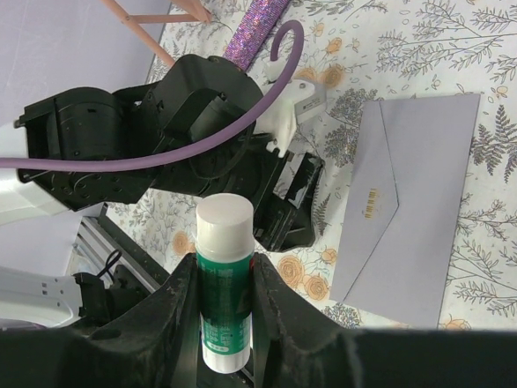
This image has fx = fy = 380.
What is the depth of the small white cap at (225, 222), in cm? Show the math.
Physical size ≈ 2.2 cm
Edges: (225, 193), (225, 262)
Size in the image = 262 - 193 = 69 px
Depth = focal length · physical size / size in the image = 380 · 2.2 / 69 = 12.1 cm
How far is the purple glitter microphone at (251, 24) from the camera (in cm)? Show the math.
Physical size ≈ 3.8 cm
Edges: (243, 19), (267, 34)
Size in the image = √((267 - 243)² + (34 - 19)²) = 28 px
Depth = focal length · physical size / size in the image = 380 · 3.8 / 28 = 51.6 cm
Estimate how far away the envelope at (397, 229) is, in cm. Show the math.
Physical size ≈ 21.8 cm
Edges: (382, 315), (422, 99)
Size in the image = √((422 - 382)² + (315 - 99)²) = 220 px
Depth = focal length · physical size / size in the image = 380 · 21.8 / 220 = 37.7 cm
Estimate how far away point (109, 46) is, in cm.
76.8
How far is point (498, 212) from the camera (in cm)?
32.1
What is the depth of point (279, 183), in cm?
37.7
